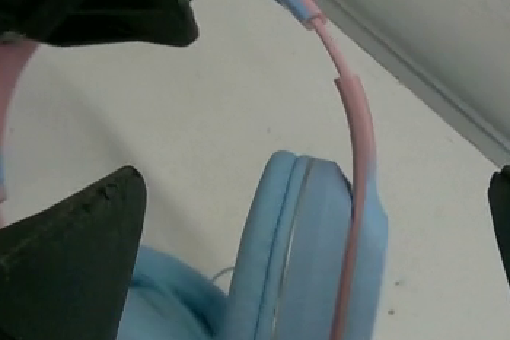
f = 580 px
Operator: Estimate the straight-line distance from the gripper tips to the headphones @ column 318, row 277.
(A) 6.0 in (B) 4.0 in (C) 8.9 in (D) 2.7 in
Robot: D
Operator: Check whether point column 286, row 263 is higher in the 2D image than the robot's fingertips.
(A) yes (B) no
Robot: B
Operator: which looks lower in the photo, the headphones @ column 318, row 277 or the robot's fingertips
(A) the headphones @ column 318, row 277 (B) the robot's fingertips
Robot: A
